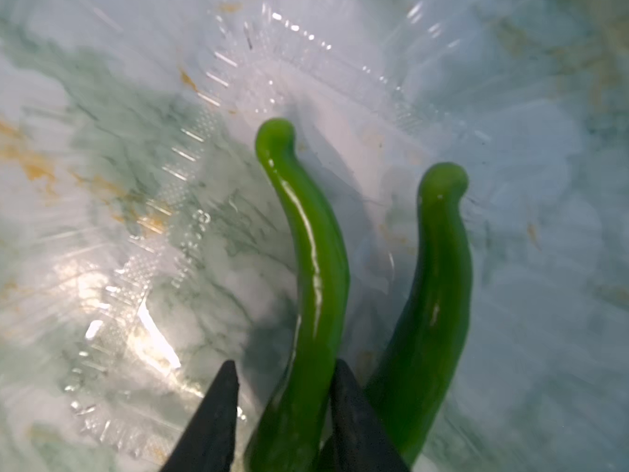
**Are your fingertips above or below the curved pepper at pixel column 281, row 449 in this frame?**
Above.

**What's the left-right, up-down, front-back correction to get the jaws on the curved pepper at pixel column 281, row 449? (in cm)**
Right 0.1cm, then down 1.0cm, then back 1.3cm.

